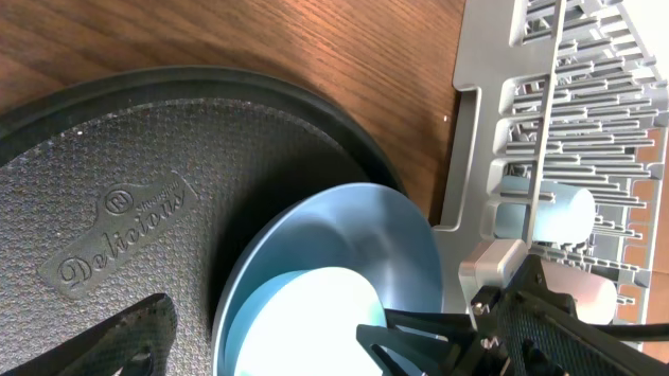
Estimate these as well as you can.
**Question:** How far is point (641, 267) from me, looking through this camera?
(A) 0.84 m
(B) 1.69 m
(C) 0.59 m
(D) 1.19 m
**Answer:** (C)

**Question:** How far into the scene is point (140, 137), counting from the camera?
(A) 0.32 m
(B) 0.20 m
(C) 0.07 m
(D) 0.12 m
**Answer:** (B)

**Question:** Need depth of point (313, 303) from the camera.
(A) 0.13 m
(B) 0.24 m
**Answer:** (B)

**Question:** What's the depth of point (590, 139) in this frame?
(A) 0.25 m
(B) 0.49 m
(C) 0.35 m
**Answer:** (B)

